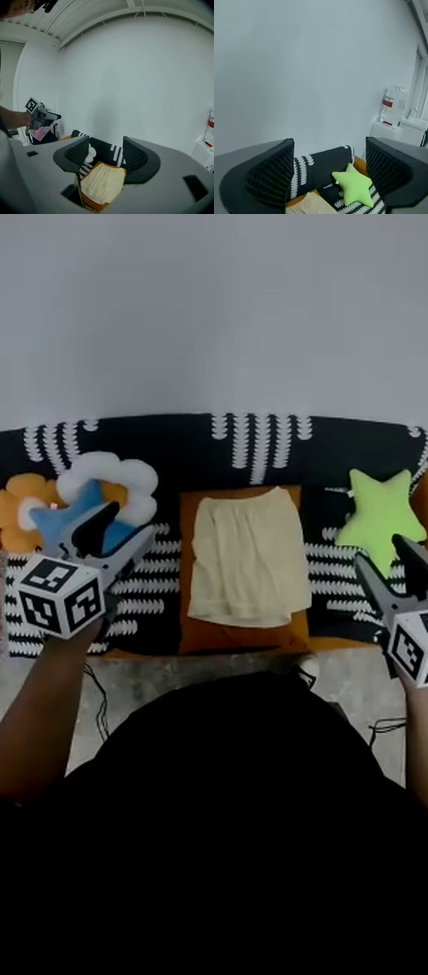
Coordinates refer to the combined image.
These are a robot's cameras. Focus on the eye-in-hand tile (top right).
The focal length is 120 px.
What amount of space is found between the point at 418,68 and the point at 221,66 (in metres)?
4.137

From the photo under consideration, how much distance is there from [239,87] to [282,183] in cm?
56.6

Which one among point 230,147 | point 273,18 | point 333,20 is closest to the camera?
point 273,18

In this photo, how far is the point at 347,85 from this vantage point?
92.9 centimetres

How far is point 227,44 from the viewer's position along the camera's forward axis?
0.422 m

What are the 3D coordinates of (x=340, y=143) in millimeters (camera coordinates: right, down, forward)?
(168, 326, 1095)

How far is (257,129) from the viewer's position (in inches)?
24.87

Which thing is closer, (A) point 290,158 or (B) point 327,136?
(A) point 290,158

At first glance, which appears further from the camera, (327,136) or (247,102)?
(327,136)

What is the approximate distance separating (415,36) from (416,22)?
366mm

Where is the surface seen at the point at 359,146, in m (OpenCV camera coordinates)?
(0.406, 0.435, 1.321)

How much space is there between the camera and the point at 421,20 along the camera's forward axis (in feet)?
4.909

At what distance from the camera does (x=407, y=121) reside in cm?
198.1

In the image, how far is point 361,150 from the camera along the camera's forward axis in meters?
1.382

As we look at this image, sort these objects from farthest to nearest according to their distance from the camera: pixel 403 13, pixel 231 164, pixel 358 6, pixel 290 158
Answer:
pixel 403 13
pixel 358 6
pixel 290 158
pixel 231 164

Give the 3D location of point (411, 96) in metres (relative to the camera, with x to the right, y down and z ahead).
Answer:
(2.470, -0.189, 2.910)

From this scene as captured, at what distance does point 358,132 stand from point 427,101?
4998 mm

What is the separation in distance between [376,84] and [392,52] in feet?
1.690

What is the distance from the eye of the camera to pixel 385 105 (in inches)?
52.52

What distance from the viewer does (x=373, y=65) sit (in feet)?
3.532

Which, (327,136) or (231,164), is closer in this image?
(231,164)

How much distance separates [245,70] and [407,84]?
2324 millimetres

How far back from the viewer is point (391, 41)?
119.6 cm
